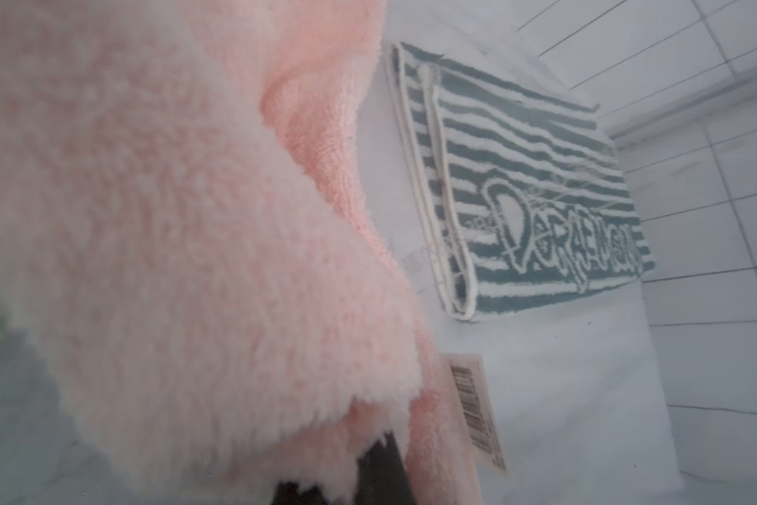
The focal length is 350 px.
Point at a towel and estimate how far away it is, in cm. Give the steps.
Position in the image: (530, 221)
Edges: (501, 79), (550, 303)
Size in pixels = √((550 − 501)² + (303 − 79)²) = 229 px
True size ≈ 18.6 cm
Distance = focal length × true size / size in pixels = 350 × 18.6 / 229 = 28.4 cm
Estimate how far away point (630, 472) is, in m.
0.260
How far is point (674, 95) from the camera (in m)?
0.469
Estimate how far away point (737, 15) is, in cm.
38.5
